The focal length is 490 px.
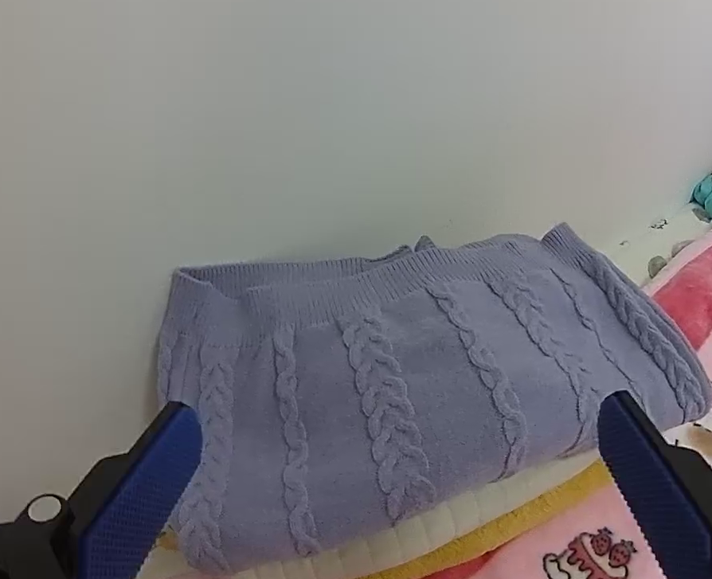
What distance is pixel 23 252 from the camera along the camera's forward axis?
34.9cm

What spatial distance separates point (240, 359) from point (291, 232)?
154 millimetres

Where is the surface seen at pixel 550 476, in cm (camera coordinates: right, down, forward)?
(17.9, 17.8, 40.8)

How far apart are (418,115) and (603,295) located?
0.950 ft

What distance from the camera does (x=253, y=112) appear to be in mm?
409

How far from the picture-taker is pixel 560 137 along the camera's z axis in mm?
684

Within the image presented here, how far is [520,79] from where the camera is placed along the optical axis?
569 millimetres

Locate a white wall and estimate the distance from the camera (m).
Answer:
(329, 13), 0.387 m

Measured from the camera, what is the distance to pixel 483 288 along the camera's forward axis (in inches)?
17.66

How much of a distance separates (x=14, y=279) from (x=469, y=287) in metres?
0.420

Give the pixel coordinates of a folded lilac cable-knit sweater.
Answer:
[409,370]

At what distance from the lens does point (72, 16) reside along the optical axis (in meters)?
0.269

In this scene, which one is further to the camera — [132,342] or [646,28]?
[646,28]

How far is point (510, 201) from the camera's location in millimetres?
701

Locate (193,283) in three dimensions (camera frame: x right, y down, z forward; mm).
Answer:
(-156, -4, 449)

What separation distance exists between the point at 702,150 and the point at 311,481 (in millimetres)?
1354

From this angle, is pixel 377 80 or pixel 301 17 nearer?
pixel 301 17

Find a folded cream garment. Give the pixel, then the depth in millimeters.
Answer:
(409, 539), 370 millimeters

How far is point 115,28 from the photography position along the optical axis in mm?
295

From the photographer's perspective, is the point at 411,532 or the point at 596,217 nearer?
the point at 411,532
